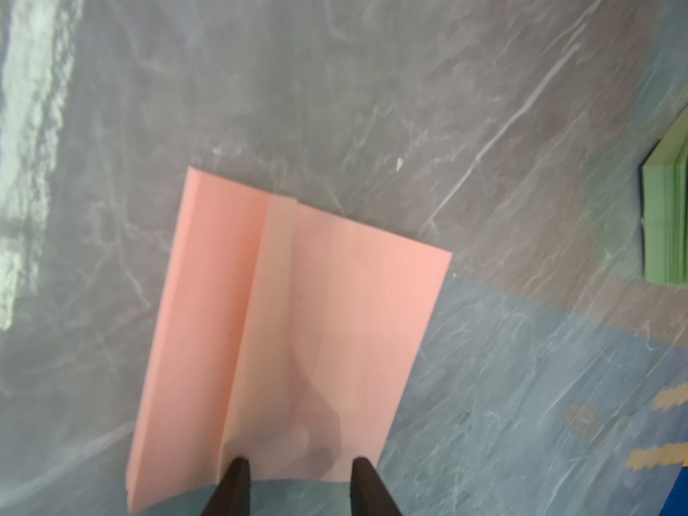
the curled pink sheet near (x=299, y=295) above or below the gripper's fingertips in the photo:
above
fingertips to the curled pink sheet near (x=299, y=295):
4.9 cm
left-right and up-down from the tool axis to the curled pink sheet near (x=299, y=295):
0.1 cm to the left, then 4.4 cm up
